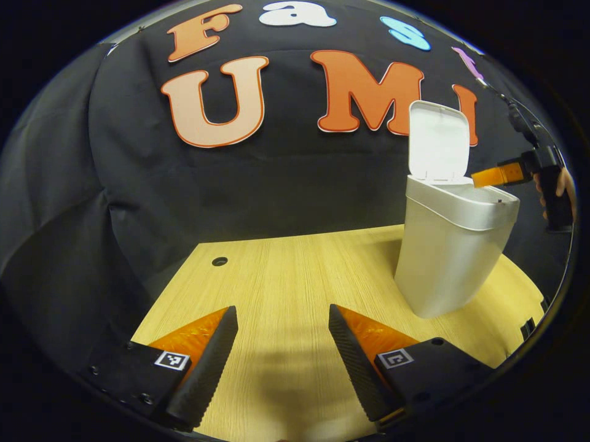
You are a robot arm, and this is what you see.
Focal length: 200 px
How much farther away does point (x=393, y=221) sit than point (x=377, y=351) in centimeters? 56.9 cm
How much farther away does point (x=225, y=259) sit than point (x=153, y=173) in centimeters? 13.2 cm
I want to know how far point (x=194, y=242) is from the camera. Report lengths in centimeters. 61.7 cm
Depth to point (x=281, y=251), please. Report lengths in centimeters. 60.9 cm
Report the depth value at point (x=317, y=172). Report lengths in centimeters. 53.7 cm
